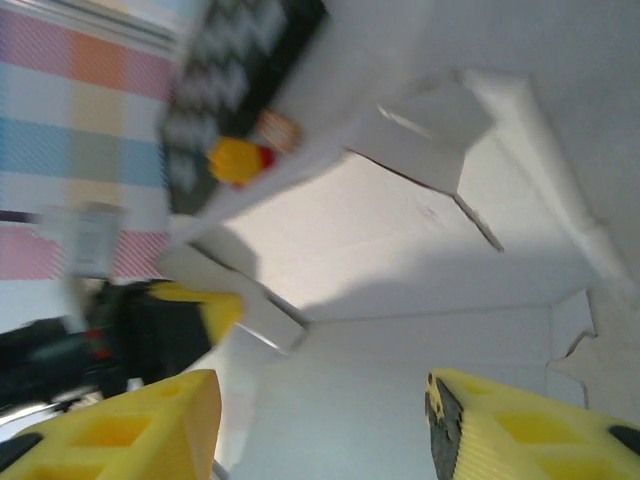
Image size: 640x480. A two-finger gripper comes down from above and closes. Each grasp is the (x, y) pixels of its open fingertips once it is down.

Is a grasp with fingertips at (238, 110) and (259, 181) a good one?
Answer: No

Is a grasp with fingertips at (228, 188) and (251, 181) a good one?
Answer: No

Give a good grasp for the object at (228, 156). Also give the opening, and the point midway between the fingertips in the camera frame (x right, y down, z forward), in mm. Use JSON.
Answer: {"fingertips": [[233, 133], [241, 189]], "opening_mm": 61, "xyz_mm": [-83, -85, 418]}

